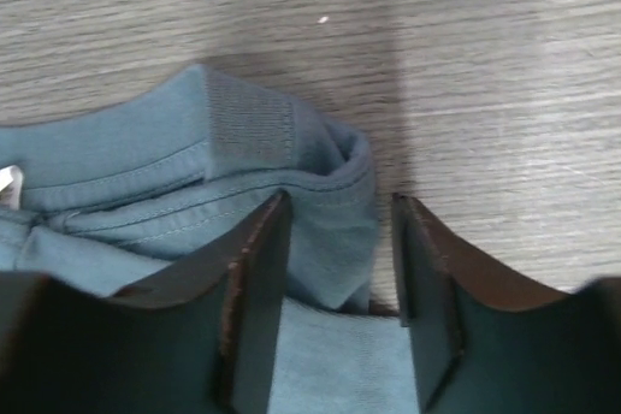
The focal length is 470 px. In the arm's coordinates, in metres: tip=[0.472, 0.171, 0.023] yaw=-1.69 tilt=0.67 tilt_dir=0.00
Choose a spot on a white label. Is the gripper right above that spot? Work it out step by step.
White label: at (0, 187)
Where the gripper would land: (341, 206)
Error right in the image ≈ -0.108 m
Error up in the image ≈ 0.005 m
Image right, in the arm's axes = (cos(yaw), sin(yaw)) = (cos(-1.69), sin(-1.69)) = (-0.119, -0.993)
Image up, in the arm's axes = (-sin(yaw), cos(yaw)) = (0.993, -0.119)
Move = error right × image right + error up × image up = -0.108 × (-0.119, -0.993) + 0.005 × (0.993, -0.119) = (0.018, 0.107) m
Goal = tip + move = (0.472, 0.171) + (0.018, 0.107) = (0.490, 0.278) m
Length of the move = √(0.018² + 0.107²) = 0.109 m
Lined up (within 0.02 m)? 0.109 ≥ 0.02, so no
